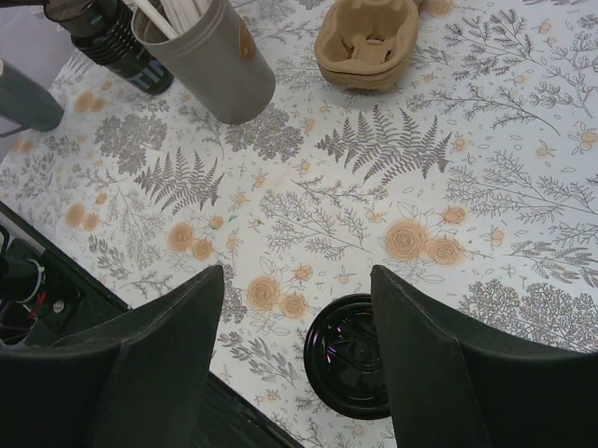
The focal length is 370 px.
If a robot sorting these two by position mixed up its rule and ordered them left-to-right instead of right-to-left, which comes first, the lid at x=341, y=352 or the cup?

The cup.

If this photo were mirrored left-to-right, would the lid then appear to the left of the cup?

Yes.

